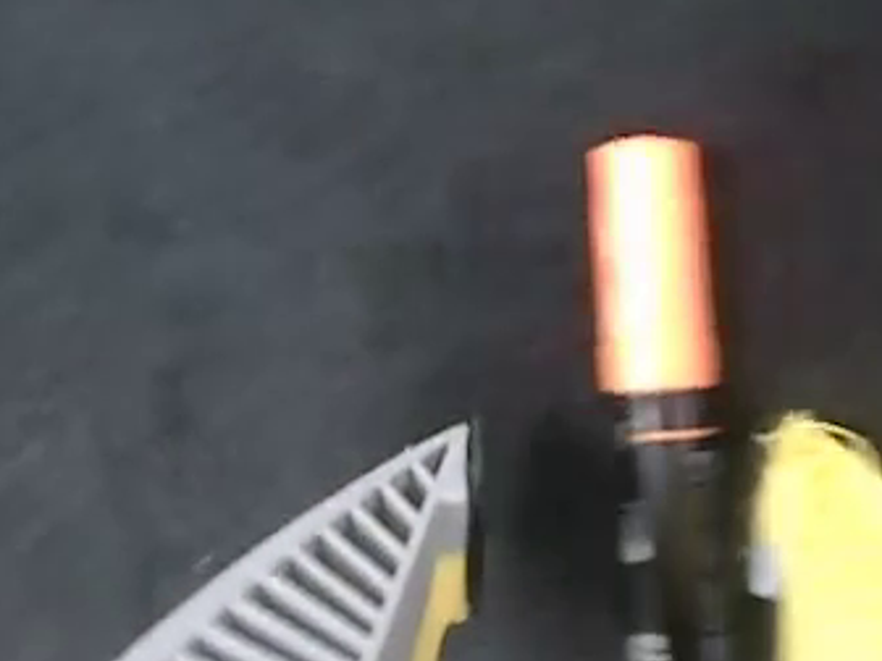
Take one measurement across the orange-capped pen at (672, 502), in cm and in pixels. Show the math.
Real size ≈ 1.0 cm
Edge pixels: (622, 507), (722, 499)
Apparent size = sqrt((722 - 622)^2 + (507 - 499)^2) = 100 px
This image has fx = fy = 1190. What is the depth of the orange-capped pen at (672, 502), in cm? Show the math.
Depth = focal length * real size / apparent size = 1190 * 1.0 / 100 = 11.9 cm
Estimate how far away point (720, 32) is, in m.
0.133
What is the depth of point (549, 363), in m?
0.134
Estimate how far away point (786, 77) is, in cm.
13.1
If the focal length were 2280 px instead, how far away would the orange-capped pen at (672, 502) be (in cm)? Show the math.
Depth = focal length * real size / apparent size = 2280 * 1.0 / 100 = 22.8 cm
